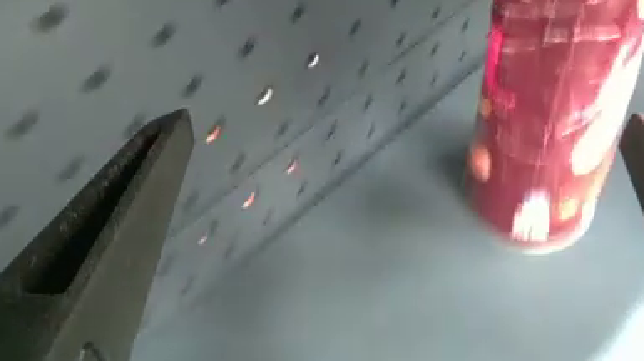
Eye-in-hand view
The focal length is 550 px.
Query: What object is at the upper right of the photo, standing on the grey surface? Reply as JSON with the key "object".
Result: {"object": "red can"}
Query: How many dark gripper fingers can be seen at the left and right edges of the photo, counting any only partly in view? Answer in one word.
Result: Two
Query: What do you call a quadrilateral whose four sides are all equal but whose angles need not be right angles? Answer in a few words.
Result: A rhombus
Query: The spot at pixel (333,149) to the back can at (581,57), how far in inches? Leave out the unit.
Result: 5.7
Query: am i right that the spot at pixel (15,91) is further from camera than the spot at pixel (457,119)
Result: No.
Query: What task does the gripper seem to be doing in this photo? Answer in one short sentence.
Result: It seems to be reaching to grasp a red can.
